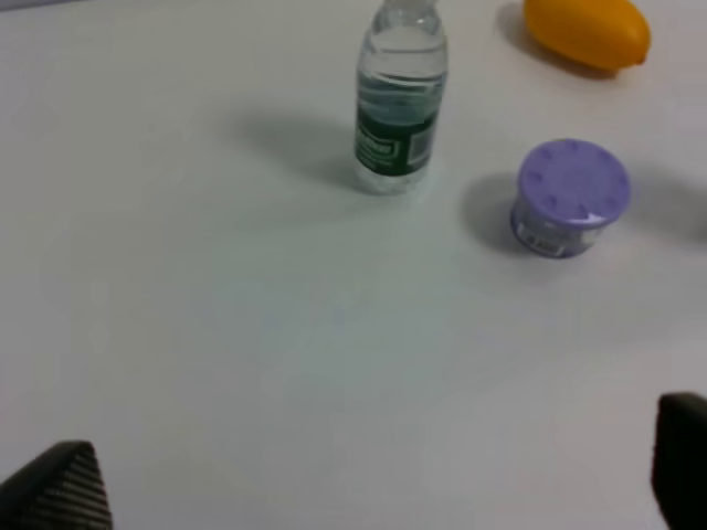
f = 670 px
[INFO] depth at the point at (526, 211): 476 millimeters
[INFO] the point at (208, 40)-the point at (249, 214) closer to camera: The point at (249, 214)
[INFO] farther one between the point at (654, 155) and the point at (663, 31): The point at (663, 31)
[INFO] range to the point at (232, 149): 552 millimeters
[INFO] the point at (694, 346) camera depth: 461 millimeters
